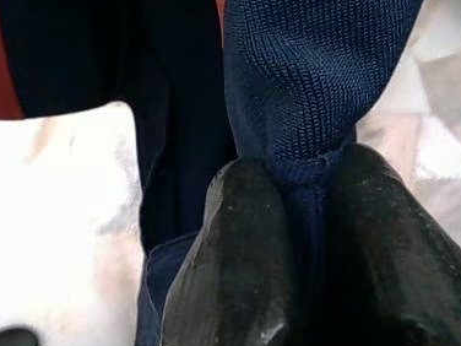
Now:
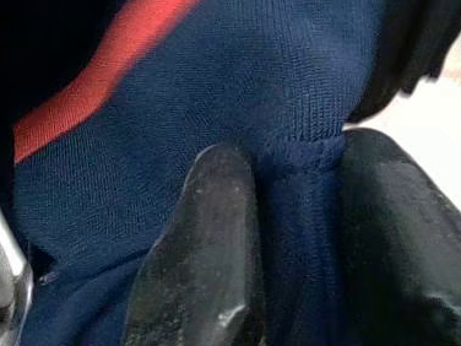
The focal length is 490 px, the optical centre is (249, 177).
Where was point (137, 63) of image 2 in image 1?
moved
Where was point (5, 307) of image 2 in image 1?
out of view
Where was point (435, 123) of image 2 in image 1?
hidden
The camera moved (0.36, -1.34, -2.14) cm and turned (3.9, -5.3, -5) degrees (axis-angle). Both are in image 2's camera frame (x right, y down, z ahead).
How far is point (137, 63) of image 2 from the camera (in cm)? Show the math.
Same point in image 1: it moved, so can't triangulate
Depth by eye ≈ 12.2 cm
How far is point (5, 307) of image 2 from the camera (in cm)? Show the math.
Same point in image 1: out of view, so can't triangulate
Depth by eye ≈ 44.3 cm
